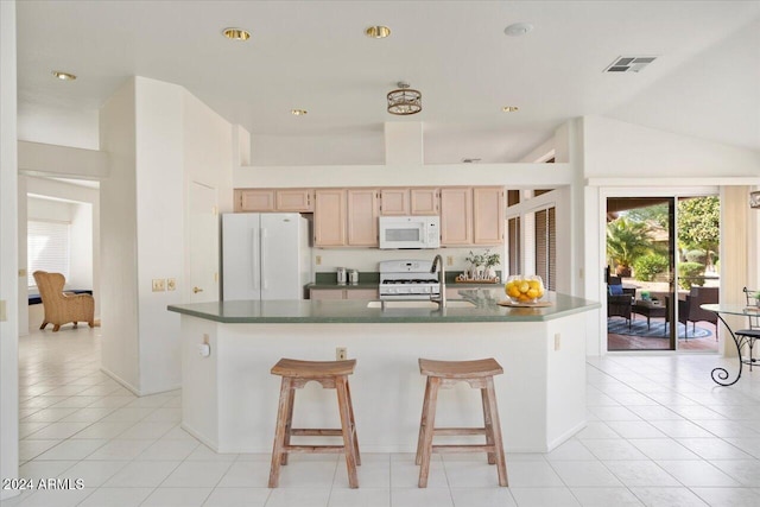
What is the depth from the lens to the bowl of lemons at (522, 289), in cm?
286.0
